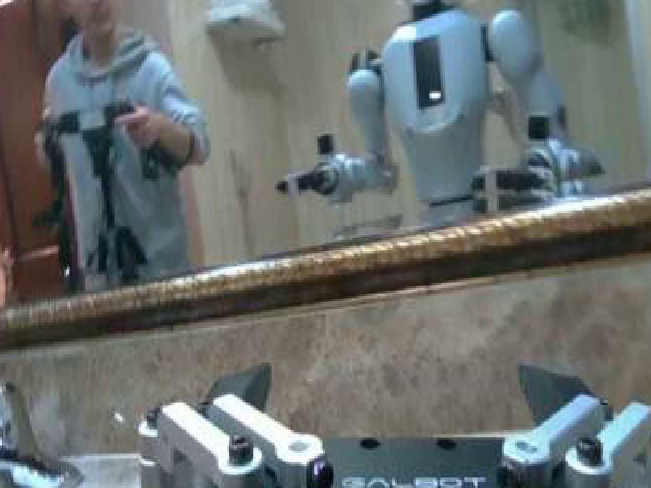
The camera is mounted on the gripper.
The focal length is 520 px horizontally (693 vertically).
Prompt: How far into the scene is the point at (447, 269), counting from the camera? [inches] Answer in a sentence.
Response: The estimated depth of the point at (447, 269) from the camera is 21.1in.

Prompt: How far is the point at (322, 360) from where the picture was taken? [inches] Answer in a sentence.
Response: From the viewpoint of this photo, the point at (322, 360) is 24.5in away.

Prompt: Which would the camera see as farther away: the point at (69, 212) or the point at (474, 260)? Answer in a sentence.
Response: Depth comparison of the point at (69, 212) and the point at (474, 260): the farther is the point at (69, 212).

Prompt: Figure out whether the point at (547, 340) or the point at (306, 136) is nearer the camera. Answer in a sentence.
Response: Of the point at (306, 136) and the point at (547, 340), the camera is closer to the point at (547, 340).

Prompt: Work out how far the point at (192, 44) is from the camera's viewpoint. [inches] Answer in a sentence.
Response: In this image, the depth of the point at (192, 44) is roughly 75.4in.

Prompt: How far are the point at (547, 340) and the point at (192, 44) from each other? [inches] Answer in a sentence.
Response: The actual distance between the point at (547, 340) and the point at (192, 44) is close to 66.3in.

